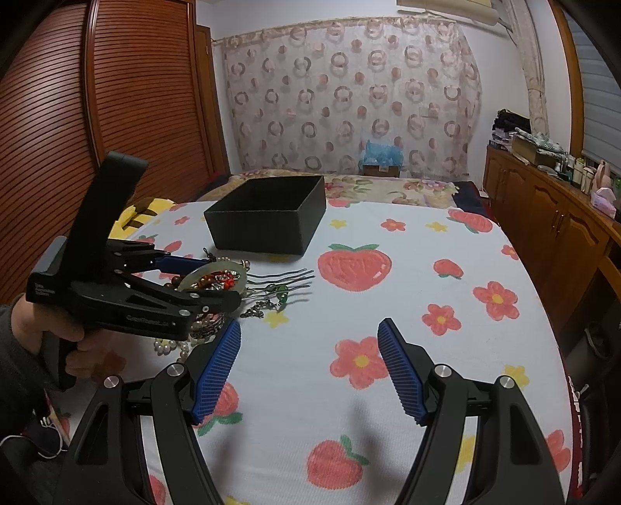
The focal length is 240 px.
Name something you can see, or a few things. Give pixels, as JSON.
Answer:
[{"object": "wooden cabinets", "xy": [543, 209]}]

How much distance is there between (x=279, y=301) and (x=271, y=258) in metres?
0.08

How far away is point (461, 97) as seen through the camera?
1.32 meters

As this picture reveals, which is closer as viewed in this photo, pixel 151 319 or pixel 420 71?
pixel 151 319

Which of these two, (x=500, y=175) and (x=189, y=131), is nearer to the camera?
(x=189, y=131)

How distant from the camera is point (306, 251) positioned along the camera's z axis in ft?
0.94

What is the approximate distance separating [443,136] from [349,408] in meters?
2.17

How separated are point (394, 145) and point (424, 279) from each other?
200.9 cm

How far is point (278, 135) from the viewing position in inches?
79.64

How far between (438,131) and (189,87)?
188.9cm

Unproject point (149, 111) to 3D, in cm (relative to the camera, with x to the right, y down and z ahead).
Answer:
(-75.5, -71.4, 77.2)

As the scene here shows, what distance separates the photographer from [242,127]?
2.03 meters

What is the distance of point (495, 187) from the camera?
4.880 ft

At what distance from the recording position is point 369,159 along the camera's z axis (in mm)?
1875

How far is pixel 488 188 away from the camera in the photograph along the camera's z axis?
5.341ft

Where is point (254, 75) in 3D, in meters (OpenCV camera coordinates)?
(-0.504, -1.725, 1.681)

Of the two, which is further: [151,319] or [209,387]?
[151,319]

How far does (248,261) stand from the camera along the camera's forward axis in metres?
0.28
